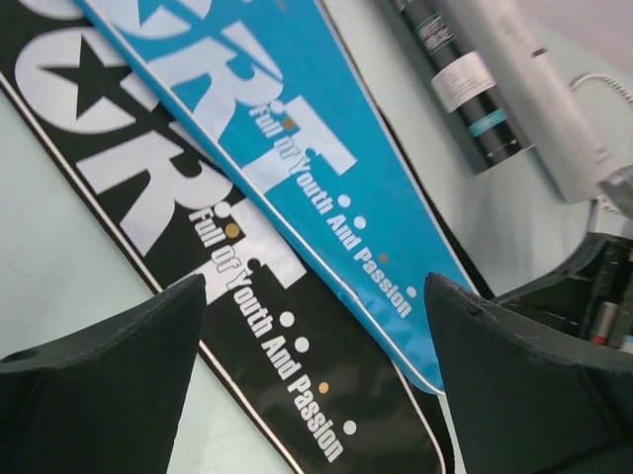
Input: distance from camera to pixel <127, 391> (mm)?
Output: About 87 mm
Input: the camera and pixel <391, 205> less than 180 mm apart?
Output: No
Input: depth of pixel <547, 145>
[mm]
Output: About 467 mm
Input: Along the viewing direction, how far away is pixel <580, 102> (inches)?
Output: About 23 in
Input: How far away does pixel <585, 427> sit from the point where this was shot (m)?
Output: About 0.06 m
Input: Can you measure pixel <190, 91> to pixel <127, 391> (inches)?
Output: About 12 in
